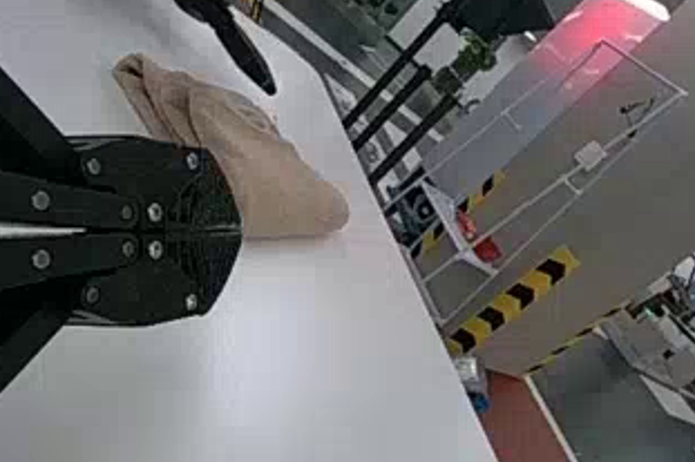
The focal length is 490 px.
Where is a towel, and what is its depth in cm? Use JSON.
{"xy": [193, 112], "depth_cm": 42.1}
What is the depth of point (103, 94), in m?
0.439
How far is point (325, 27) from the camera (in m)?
6.712
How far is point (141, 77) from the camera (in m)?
0.458
